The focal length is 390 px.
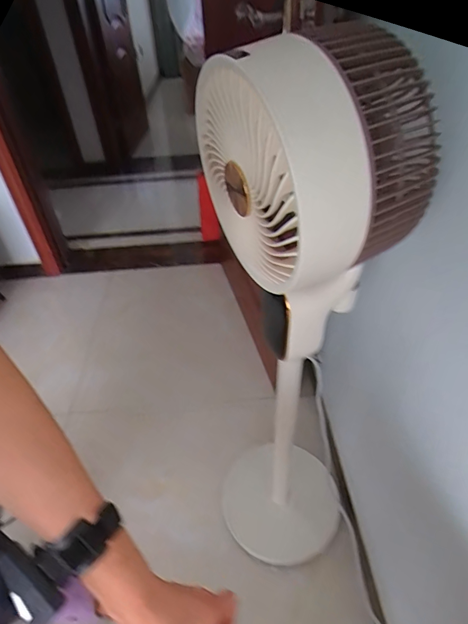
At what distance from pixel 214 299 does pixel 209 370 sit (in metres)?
0.339

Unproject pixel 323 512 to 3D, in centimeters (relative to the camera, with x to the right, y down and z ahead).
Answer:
(21.4, 47.7, 92.7)

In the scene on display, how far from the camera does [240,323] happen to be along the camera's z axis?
4.773ft

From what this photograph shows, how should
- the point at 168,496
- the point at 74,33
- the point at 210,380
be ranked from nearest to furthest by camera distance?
the point at 168,496, the point at 210,380, the point at 74,33

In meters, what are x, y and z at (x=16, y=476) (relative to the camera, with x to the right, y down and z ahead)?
(-0.172, 0.130, 0.307)

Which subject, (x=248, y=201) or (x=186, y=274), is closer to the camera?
(x=248, y=201)

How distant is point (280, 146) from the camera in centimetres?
32.2

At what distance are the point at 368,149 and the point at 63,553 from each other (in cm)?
41.8

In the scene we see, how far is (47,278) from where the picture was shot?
66.18 inches

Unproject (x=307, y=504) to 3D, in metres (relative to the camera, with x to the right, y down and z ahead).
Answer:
(0.180, 0.467, 0.947)

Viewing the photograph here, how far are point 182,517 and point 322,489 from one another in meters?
0.348

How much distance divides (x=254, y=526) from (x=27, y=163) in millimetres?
1505

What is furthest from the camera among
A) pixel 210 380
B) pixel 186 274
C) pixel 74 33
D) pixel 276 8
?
pixel 74 33

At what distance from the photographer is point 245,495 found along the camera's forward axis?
39.00 inches

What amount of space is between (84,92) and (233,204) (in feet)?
8.210

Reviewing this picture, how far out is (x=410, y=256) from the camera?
66.9cm

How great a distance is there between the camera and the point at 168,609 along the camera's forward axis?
333 mm

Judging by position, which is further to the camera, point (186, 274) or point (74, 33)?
point (74, 33)

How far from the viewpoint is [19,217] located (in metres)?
1.579

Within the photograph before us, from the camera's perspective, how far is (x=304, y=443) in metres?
1.046

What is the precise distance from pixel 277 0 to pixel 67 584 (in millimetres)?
852

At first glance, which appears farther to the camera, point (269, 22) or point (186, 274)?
point (186, 274)

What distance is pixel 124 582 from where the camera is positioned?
1.051 feet
